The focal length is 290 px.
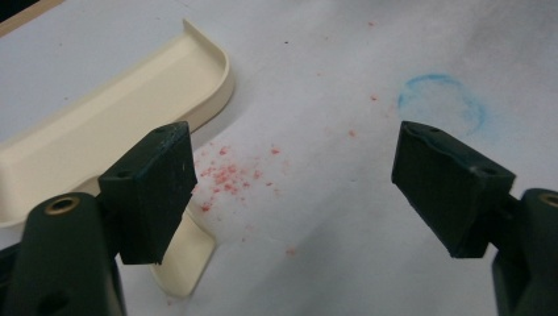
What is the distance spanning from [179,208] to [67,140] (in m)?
0.162

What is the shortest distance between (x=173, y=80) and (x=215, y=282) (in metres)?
0.150

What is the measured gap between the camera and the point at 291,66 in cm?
20.1

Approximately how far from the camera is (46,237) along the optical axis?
60 mm

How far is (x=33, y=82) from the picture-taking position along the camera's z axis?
9.84 inches

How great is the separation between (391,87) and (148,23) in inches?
8.96

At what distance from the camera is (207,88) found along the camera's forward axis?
204 millimetres

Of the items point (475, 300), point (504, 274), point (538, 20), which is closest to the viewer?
point (504, 274)

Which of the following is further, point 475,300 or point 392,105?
point 392,105

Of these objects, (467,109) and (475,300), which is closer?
(475,300)

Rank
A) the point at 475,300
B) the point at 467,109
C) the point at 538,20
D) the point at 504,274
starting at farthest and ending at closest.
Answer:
the point at 538,20 > the point at 467,109 > the point at 475,300 > the point at 504,274

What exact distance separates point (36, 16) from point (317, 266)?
415mm

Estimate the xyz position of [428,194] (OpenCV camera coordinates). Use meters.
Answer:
(0.047, 0.011, 0.088)

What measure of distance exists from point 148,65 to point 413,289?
23.6cm

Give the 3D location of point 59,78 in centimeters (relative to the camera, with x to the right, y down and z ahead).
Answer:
(-19.0, -6.9, 24.6)

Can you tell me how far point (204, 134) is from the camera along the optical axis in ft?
0.600

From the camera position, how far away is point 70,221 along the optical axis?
65mm

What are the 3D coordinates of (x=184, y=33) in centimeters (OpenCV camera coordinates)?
(-7.7, -10.3, 23.5)

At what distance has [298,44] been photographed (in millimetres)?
211

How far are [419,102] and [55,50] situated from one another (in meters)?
0.321

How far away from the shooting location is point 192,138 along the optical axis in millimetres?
183

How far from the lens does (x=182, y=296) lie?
0.427ft

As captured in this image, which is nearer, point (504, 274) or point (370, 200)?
point (504, 274)
